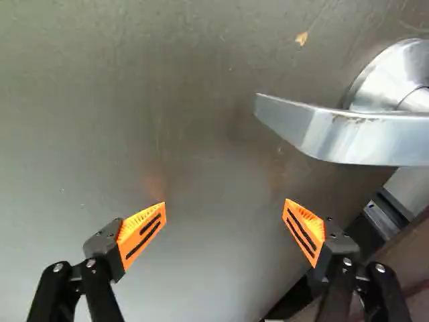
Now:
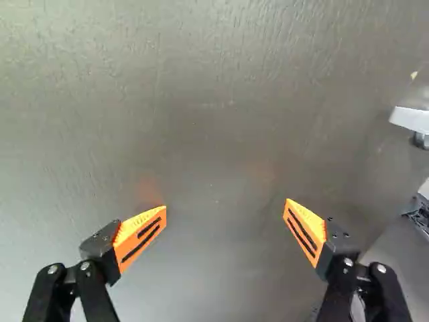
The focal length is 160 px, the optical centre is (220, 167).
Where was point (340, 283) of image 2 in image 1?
on the gripper
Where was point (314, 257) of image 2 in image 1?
on the gripper
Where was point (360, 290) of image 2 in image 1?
on the gripper
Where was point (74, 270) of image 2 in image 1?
on the gripper
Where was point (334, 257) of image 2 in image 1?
on the gripper
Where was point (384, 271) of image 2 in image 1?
on the gripper
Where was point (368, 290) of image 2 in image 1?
on the gripper
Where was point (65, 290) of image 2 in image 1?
on the gripper
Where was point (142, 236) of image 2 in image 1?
on the gripper
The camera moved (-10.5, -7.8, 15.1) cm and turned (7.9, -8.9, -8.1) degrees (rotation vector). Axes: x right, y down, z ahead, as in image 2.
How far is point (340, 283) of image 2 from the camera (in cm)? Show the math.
Match in image 1: it moves with the camera, so can't triangulate
Depth by eye ≈ 9.0 cm
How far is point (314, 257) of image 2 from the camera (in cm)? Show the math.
Match in image 1: it moves with the camera, so can't triangulate
Depth by eye ≈ 12.6 cm
